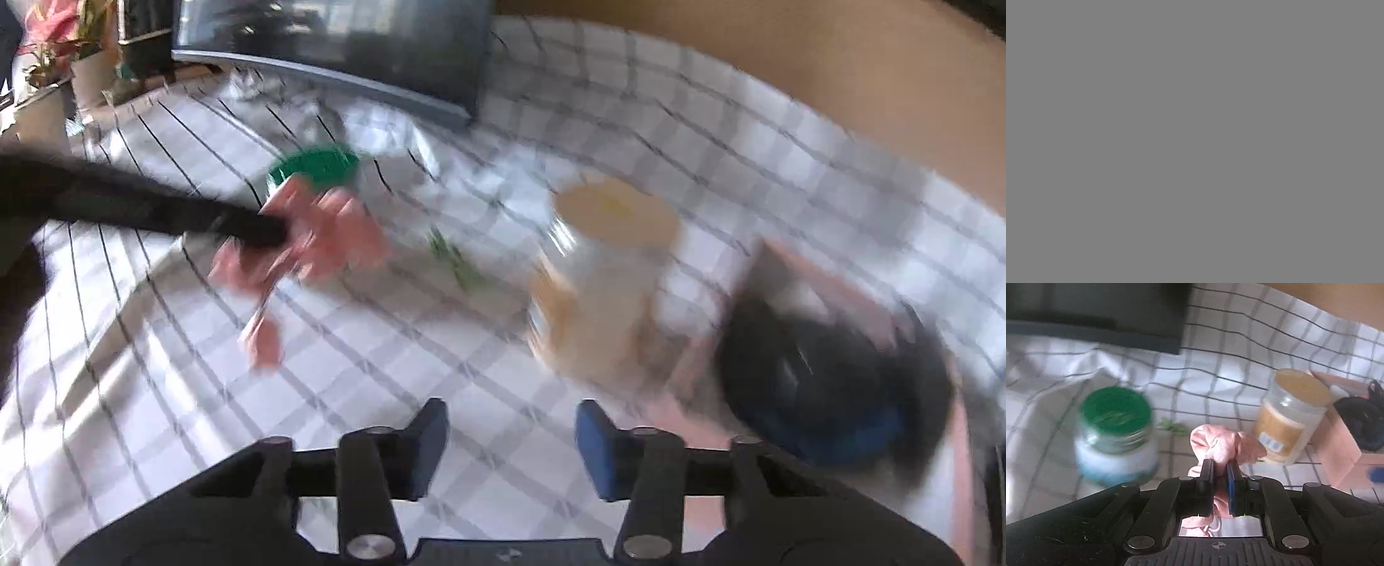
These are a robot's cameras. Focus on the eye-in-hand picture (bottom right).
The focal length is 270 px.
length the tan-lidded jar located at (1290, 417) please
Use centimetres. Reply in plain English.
Around 11.9 cm, longest side.
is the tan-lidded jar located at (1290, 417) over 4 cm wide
yes
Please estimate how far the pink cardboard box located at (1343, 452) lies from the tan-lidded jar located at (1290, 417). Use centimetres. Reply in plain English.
The distance is about 9.1 cm.
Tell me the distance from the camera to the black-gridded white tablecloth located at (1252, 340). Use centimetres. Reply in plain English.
Roughly 42.2 cm from the viewpoint.
